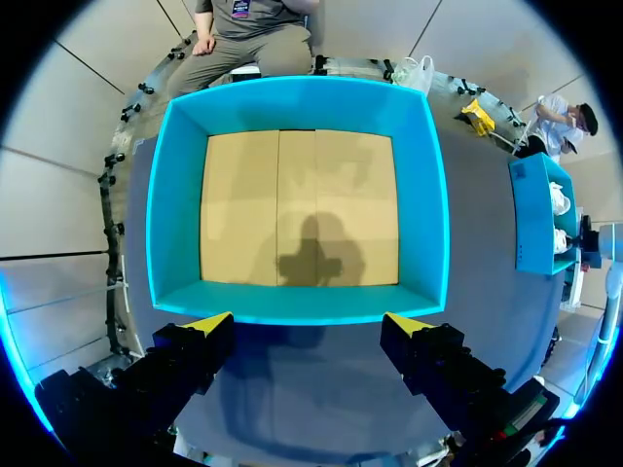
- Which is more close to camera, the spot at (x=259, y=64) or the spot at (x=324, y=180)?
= spot at (x=324, y=180)
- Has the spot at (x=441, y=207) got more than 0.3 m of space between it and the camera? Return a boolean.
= false
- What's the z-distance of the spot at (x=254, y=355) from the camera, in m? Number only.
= 0.342
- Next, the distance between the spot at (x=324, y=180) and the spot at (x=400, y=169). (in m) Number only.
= 0.136
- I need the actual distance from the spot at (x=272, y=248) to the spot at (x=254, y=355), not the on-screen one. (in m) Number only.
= 0.215
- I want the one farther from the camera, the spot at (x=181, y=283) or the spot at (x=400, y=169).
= spot at (x=400, y=169)
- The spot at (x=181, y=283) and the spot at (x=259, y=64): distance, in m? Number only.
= 0.748
